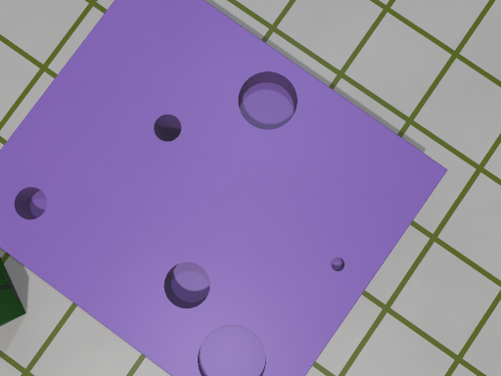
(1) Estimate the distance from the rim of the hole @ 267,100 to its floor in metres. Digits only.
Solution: 0.019
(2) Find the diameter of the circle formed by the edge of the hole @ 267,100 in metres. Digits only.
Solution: 0.031
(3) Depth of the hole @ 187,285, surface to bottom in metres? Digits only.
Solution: 0.020
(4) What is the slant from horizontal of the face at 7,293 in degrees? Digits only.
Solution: 90
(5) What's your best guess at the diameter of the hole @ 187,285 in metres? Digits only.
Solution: 0.023
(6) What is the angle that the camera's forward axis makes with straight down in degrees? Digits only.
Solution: 4
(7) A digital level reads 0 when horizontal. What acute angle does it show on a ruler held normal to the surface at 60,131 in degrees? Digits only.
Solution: 90
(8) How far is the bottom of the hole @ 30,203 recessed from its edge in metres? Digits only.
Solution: 0.017
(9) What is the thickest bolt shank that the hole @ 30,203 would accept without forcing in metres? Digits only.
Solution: 0.017
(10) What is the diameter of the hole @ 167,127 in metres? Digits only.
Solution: 0.014
